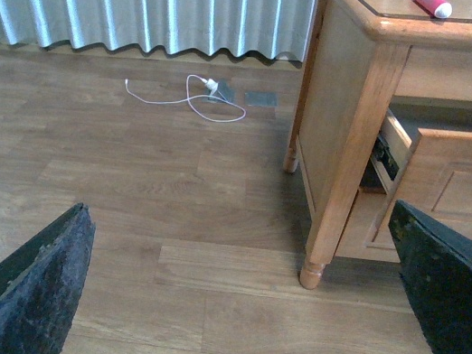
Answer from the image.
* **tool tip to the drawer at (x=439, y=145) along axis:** 26.8 cm
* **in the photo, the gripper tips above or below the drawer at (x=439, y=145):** below
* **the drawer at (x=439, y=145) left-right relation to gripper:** right
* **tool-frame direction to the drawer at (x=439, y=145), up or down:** down
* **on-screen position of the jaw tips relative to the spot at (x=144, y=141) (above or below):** below
